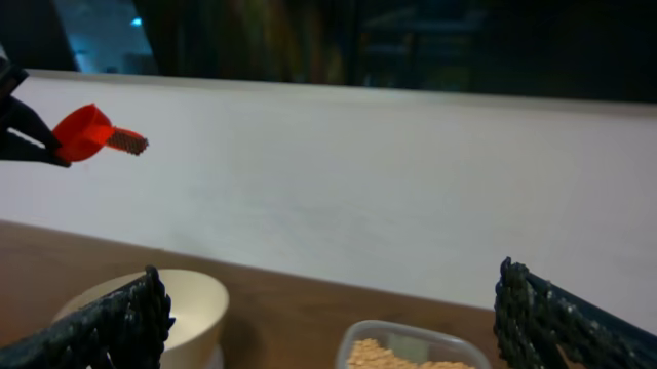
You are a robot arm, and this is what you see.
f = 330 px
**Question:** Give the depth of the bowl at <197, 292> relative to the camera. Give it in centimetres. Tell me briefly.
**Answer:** 43.4 centimeters from the camera.

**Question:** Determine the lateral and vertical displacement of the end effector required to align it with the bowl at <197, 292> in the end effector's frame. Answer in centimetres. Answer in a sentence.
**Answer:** Move the gripper 16.9 centimeters to the left and 24.0 centimeters down.

